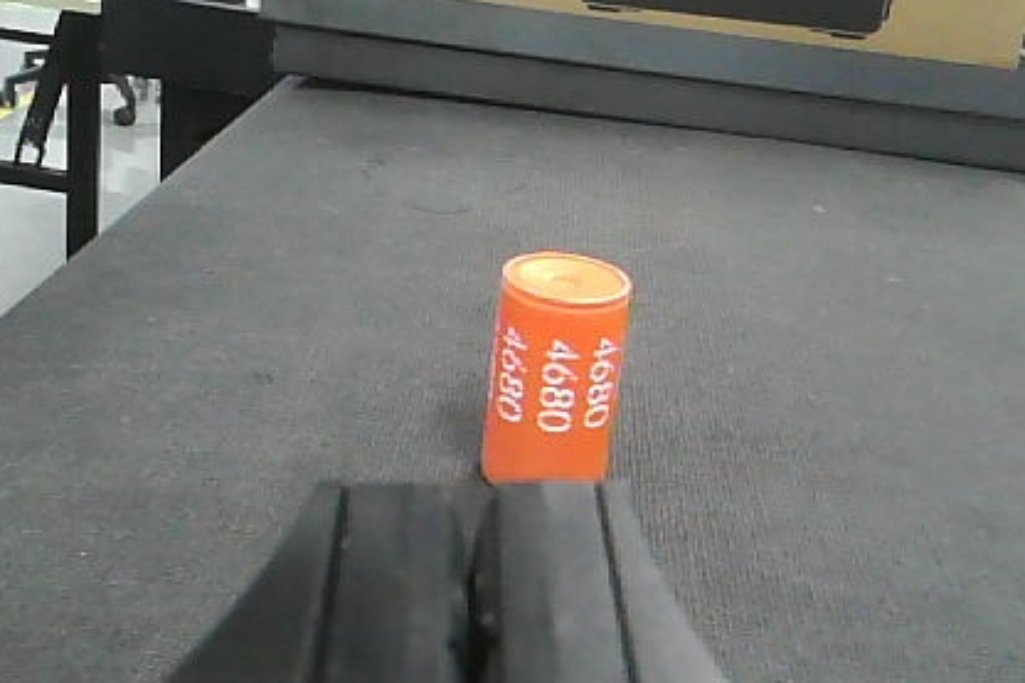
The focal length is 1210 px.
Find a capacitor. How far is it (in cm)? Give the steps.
Location: (553, 371)
Edge pixels: (493, 363), (620, 376)
Size in the image = sqrt((620 - 493)^2 + (376 - 363)^2) = 128 px
Real size ≈ 4.4 cm
Distance = focal length * real size / size in the image = 1210 * 4.4 / 128 = 41.6 cm
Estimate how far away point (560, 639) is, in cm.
8.7
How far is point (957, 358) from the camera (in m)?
0.589
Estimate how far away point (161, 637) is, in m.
0.351
